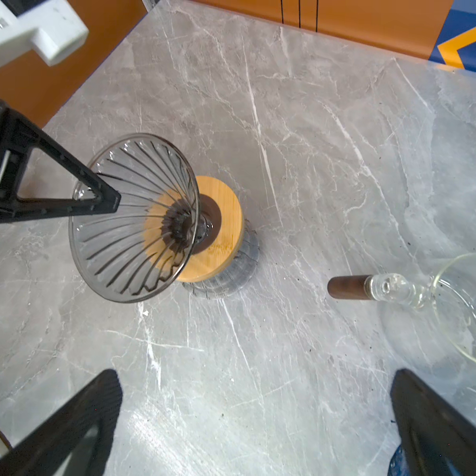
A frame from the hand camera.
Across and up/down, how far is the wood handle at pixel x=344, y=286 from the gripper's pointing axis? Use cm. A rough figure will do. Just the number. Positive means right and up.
+8, -7

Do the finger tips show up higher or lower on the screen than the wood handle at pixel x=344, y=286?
lower

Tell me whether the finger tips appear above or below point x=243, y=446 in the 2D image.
above

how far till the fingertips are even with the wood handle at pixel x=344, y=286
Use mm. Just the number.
143

